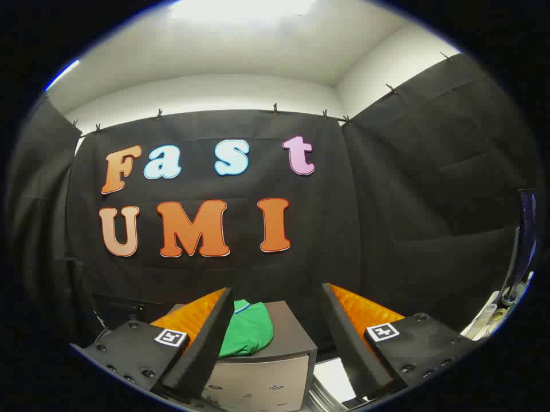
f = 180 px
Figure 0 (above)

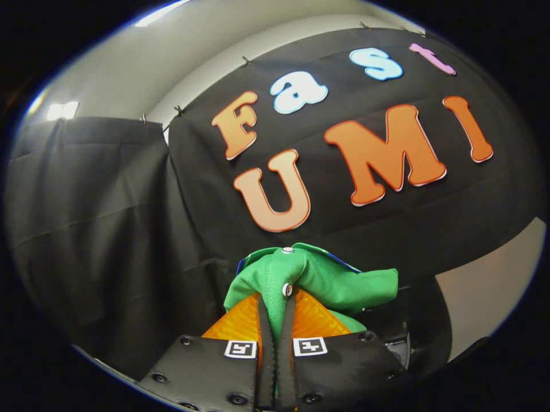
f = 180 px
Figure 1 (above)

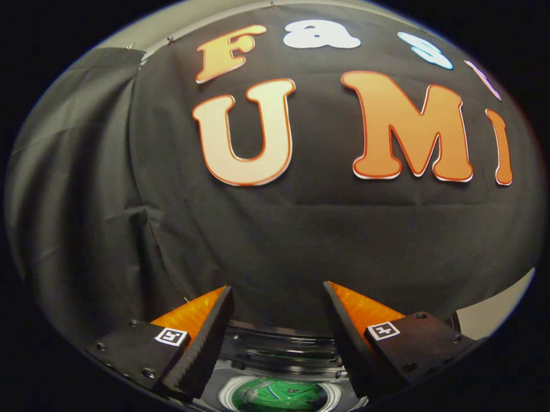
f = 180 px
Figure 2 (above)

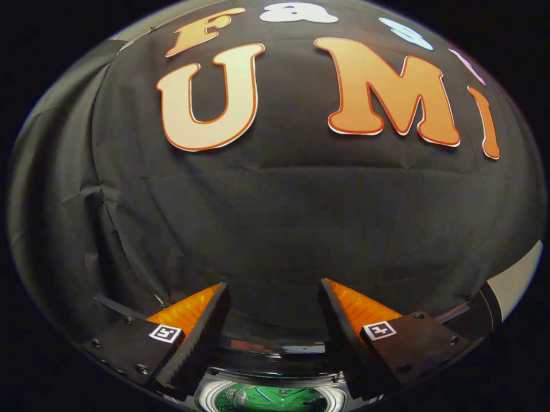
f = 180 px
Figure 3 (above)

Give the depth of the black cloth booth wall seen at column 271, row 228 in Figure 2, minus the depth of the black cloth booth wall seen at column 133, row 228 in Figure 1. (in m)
-0.089 m

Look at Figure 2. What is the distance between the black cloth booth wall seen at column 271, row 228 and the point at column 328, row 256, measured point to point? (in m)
0.194 m

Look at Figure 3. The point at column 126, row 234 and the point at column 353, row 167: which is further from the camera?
the point at column 126, row 234

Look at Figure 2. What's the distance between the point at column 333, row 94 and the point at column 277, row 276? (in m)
0.651 m

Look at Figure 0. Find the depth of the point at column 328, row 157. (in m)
1.242 m

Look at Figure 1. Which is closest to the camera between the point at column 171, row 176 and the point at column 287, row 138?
the point at column 287, row 138

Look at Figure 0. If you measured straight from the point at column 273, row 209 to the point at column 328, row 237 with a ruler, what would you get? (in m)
0.405 m

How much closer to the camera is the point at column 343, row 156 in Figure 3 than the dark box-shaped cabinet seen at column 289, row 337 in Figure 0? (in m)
0.076 m

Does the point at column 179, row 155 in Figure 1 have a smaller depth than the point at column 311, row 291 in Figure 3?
no

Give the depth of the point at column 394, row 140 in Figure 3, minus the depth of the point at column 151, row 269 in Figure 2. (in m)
-0.238 m

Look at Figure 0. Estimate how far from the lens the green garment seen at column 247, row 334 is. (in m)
0.448 m

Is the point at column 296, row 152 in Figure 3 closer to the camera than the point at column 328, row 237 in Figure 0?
yes

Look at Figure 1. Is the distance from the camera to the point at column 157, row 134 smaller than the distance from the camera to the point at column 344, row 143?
no

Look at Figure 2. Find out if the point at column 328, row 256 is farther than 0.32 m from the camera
yes

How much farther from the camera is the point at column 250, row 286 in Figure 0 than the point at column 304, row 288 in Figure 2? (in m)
0.388 m

